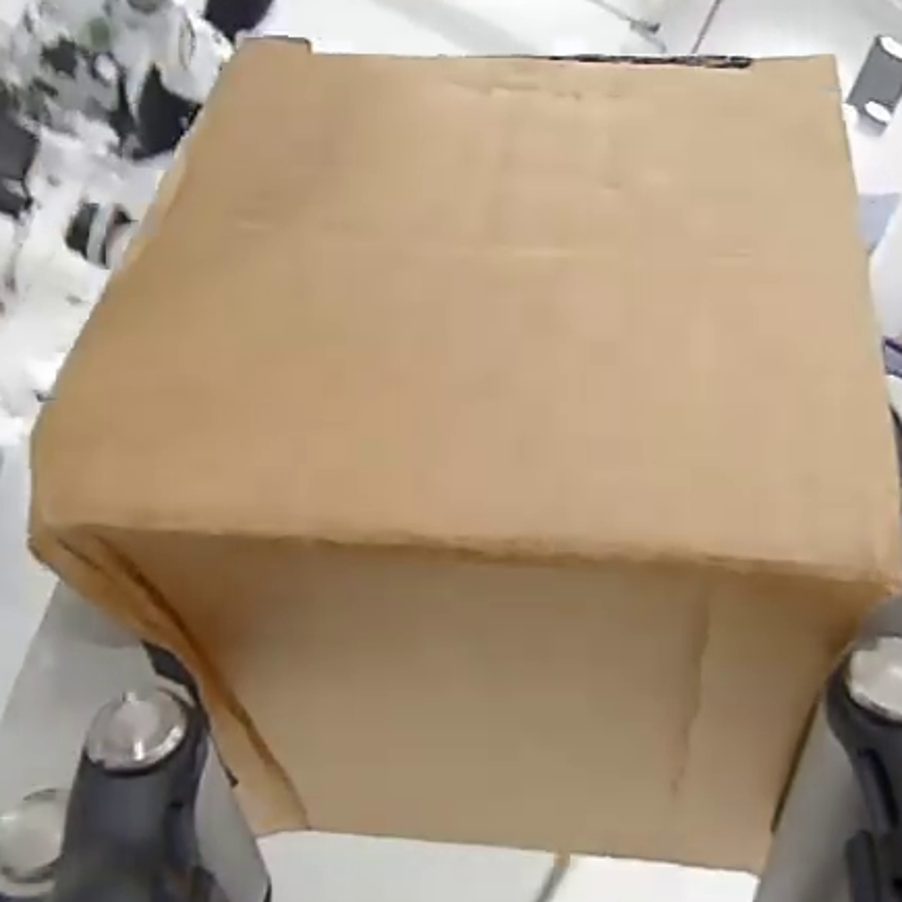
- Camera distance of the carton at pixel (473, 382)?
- 93 mm
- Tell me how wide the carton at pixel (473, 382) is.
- 77 mm
